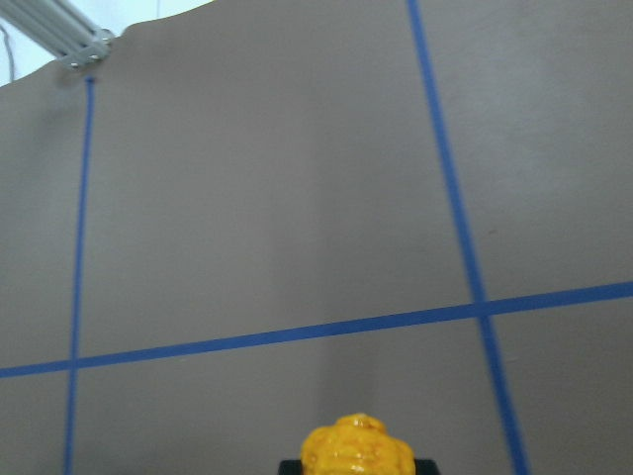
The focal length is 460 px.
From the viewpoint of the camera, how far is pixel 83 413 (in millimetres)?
435

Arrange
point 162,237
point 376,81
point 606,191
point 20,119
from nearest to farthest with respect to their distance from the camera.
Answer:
point 606,191
point 376,81
point 162,237
point 20,119

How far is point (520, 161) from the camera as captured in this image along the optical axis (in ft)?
1.15

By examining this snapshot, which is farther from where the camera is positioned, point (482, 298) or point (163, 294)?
point (163, 294)

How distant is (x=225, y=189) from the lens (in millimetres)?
448

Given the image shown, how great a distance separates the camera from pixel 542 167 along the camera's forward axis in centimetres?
34.4

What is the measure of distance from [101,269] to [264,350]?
213mm

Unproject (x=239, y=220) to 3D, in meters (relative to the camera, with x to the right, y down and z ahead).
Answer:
(-0.073, -0.015, 0.431)

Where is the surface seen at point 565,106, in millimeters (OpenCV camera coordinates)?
(192, -100, 351)

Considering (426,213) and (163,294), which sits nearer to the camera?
(426,213)

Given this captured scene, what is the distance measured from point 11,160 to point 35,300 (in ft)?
0.68

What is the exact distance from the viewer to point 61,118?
574 millimetres

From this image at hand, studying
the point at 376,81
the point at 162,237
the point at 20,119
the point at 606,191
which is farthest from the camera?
the point at 20,119

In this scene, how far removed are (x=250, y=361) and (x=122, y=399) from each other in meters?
0.14

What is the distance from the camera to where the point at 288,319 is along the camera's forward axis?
1.263 feet

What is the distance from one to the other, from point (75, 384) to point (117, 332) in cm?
6.6

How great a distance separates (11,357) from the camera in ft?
1.61

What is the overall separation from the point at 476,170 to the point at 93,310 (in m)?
0.39

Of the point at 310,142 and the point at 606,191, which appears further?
the point at 310,142

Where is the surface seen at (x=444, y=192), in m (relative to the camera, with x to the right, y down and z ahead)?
(0.103, -0.035, 0.366)

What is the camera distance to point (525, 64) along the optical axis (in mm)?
373

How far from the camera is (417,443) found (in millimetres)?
320

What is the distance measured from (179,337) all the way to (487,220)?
0.29 m
